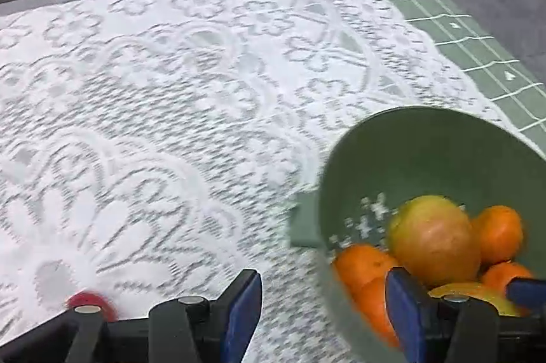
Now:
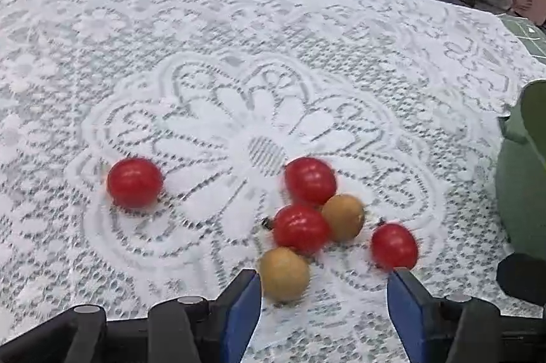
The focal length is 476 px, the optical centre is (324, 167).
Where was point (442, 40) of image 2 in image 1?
[285, 36]
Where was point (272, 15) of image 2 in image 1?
[75, 68]
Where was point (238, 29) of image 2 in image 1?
[35, 103]
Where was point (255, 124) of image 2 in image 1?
[43, 242]
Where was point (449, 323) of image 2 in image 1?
on the gripper
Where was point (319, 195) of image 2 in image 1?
hidden
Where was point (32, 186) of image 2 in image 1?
out of view
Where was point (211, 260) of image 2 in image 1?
out of view
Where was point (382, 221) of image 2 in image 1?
hidden
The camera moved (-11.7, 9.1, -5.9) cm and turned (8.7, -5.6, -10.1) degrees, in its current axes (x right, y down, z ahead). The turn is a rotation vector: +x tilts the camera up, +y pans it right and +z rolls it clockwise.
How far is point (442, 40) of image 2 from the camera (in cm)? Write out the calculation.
In image 1: (285, 36)
Lens distortion: too large to triangulate
Estimated depth ≈ 54.5 cm
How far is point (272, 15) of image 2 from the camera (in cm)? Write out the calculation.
In image 1: (75, 68)
Lens distortion: too large to triangulate
Estimated depth ≈ 46.5 cm
